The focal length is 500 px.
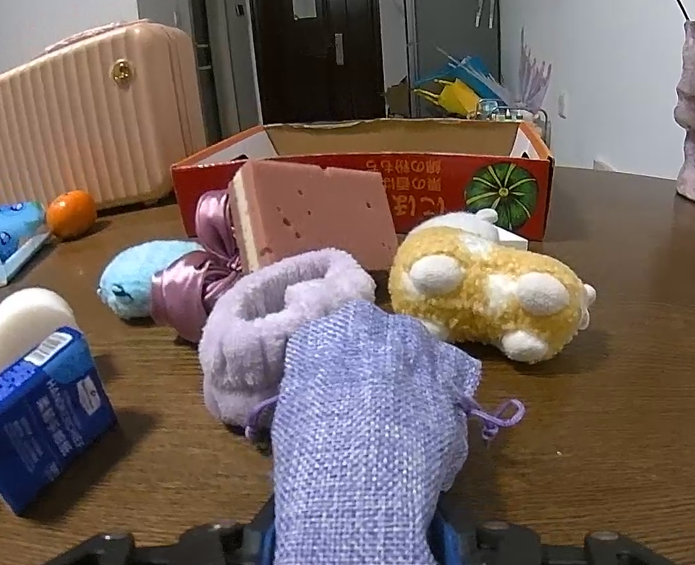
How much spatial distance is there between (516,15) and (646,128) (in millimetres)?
1590

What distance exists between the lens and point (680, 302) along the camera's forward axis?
11.85 inches

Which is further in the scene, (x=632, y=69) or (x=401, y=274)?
(x=632, y=69)

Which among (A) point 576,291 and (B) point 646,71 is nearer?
(A) point 576,291

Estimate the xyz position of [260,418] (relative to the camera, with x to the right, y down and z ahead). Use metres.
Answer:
(-0.036, 0.056, 0.201)

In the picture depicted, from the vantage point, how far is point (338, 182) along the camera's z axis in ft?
1.029

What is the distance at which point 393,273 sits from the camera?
260 mm

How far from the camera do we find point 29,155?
56.0 centimetres

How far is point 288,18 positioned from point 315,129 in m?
4.472

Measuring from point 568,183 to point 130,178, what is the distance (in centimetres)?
53.8

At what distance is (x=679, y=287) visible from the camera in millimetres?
320

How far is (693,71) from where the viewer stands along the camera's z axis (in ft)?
1.561

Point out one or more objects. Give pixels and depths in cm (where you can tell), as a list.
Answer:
- yellow plush toy (487, 297): 23.6 cm
- pouch (366, 438): 11.7 cm
- fluffy purple band (285, 317)

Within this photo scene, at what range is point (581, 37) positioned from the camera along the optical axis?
4.835 ft

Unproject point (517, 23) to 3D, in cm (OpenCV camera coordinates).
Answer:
(86.8, -143.1, 231.9)

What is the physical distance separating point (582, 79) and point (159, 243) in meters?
1.665

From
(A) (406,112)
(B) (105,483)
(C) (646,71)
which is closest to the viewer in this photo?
(B) (105,483)

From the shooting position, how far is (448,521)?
0.331 feet
